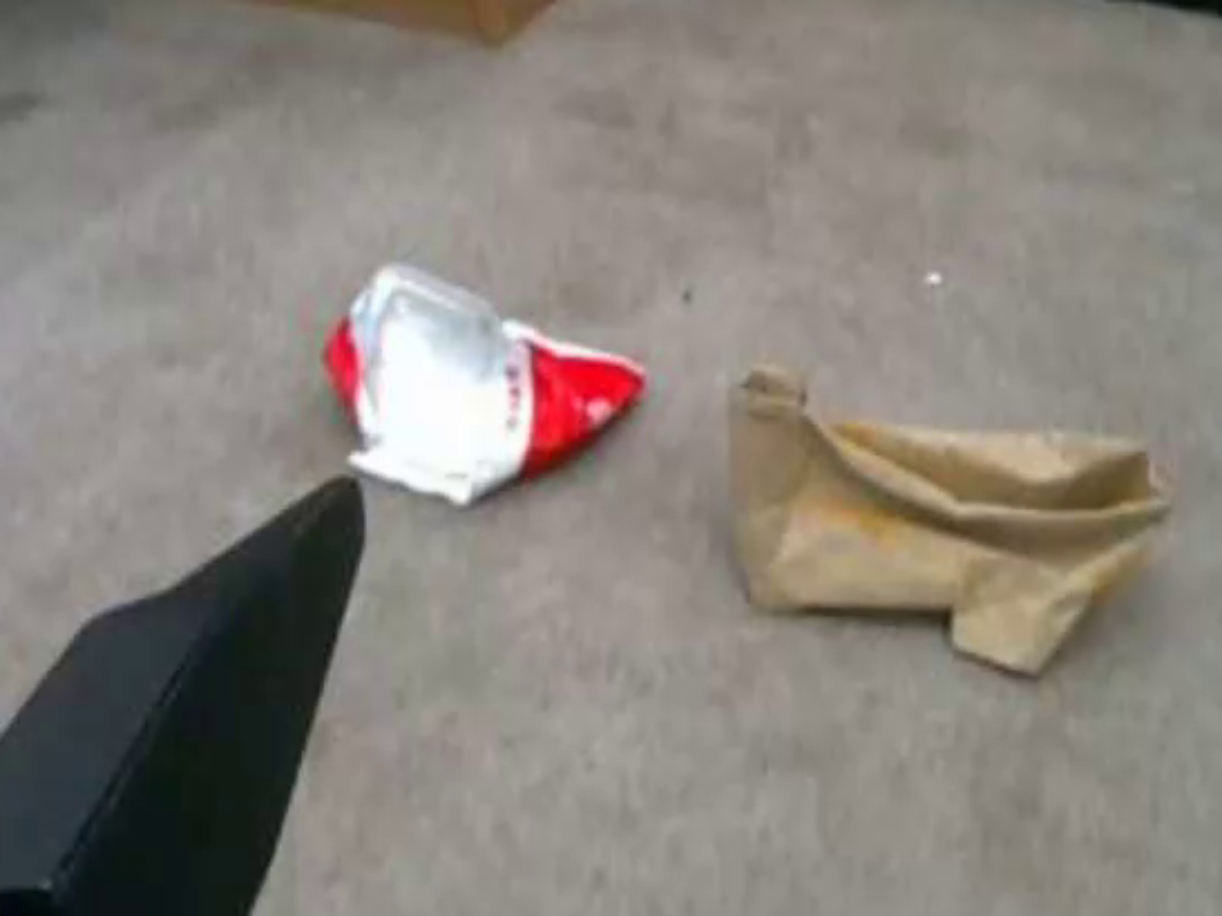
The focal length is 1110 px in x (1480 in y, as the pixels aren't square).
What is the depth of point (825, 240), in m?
0.717
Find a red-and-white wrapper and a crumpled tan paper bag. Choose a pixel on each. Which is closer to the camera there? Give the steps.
Red-and-white wrapper: at (468, 385), depth ~ 53.6 cm
Crumpled tan paper bag: at (930, 517), depth ~ 47.2 cm
Comparison: 47.2 < 53.6
Closer to the camera: crumpled tan paper bag
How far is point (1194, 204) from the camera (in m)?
0.770
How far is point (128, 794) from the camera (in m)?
0.081
